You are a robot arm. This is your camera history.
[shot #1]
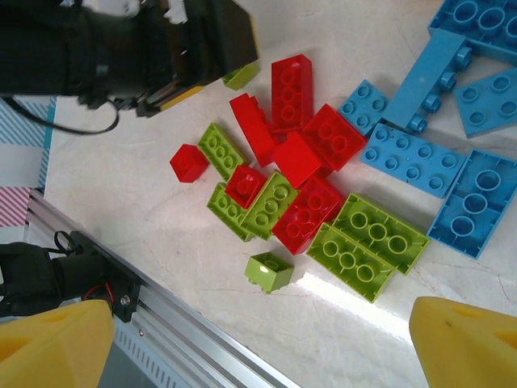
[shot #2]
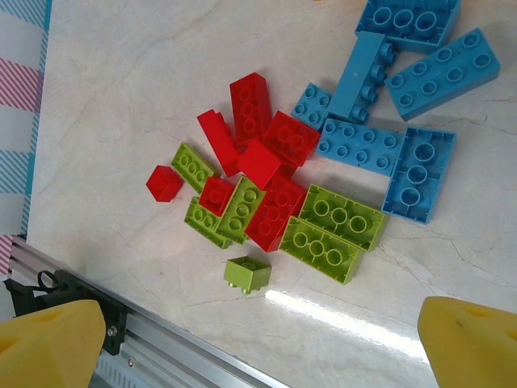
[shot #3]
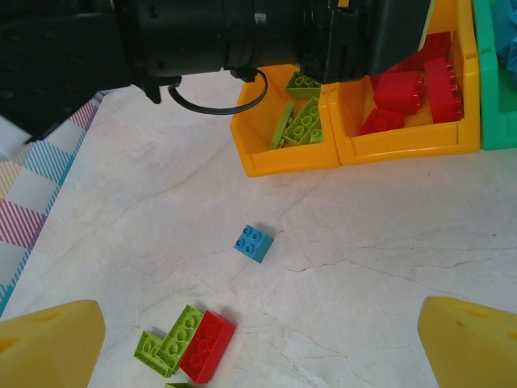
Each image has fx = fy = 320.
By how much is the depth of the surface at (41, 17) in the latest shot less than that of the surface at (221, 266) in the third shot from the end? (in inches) 8.3 in
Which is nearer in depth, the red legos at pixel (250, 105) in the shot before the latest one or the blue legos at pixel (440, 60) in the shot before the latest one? The blue legos
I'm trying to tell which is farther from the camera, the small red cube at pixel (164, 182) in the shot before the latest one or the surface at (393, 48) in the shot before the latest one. The small red cube at pixel (164, 182) in the shot before the latest one
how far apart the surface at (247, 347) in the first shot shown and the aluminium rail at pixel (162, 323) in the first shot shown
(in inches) 5.5 in
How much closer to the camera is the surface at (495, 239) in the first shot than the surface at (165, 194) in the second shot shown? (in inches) 6.3 in
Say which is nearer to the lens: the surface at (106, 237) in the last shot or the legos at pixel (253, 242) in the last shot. The legos at pixel (253, 242) in the last shot
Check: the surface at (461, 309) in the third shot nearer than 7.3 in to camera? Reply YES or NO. YES
